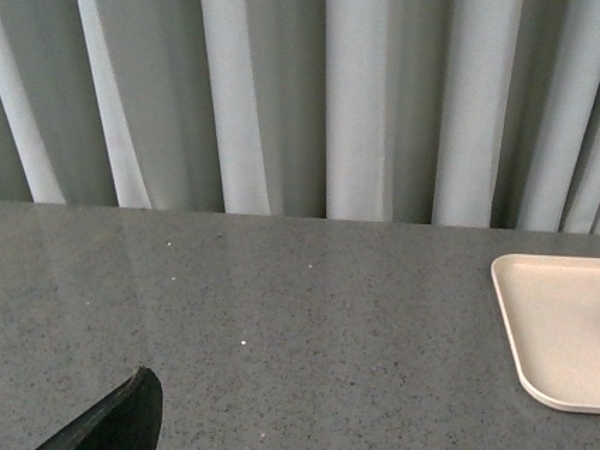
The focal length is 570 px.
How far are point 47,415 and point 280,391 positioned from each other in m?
0.172

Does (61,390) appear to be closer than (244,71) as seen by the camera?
Yes

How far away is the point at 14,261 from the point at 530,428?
21.54 inches

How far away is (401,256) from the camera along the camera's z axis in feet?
2.053

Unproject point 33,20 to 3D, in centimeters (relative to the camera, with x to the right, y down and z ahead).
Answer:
(-28.9, -22.1, 64.7)

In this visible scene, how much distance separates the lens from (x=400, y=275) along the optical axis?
1.920 ft

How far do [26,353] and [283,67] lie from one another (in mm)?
386

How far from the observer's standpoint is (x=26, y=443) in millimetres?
390

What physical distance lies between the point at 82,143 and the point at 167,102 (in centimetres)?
13.5

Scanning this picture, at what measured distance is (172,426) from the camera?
1.308ft

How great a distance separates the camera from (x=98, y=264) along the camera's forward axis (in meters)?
0.621

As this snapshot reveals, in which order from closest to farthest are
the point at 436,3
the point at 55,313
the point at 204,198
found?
1. the point at 55,313
2. the point at 436,3
3. the point at 204,198

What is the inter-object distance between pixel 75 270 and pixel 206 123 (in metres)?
0.228

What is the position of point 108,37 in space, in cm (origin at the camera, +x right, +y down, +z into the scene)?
(-19.5, -19.0, 60.2)

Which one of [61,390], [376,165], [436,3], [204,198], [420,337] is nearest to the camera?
[61,390]

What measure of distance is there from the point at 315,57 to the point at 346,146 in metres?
0.103

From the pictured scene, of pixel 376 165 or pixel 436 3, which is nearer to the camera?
pixel 436 3

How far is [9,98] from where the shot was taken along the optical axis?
2.216 feet

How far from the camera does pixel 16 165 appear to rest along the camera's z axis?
774mm

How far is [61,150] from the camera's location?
0.721 metres

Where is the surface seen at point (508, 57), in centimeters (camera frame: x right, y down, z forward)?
(21.3, -17.1, 57.6)

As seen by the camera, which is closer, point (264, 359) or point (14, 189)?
point (264, 359)

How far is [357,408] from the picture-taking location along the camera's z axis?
41.0cm
